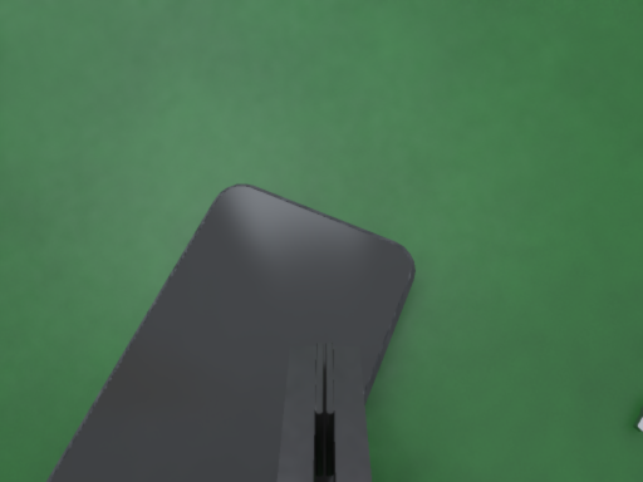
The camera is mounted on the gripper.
hand-cam up/down offset from the gripper's centerline to the surface at (430, 382) ... Down by 19 millimetres.
the phone side relative to gripper (left/right) ... Left.
fingertip aim correction toward the surface at (253, 203) ... Left by 26 millimetres and up by 24 millimetres.
gripper advance to level with the phone ... 19 millimetres.
the surface at (530, 332) lateral displacement from the jaws ... Right by 69 millimetres.
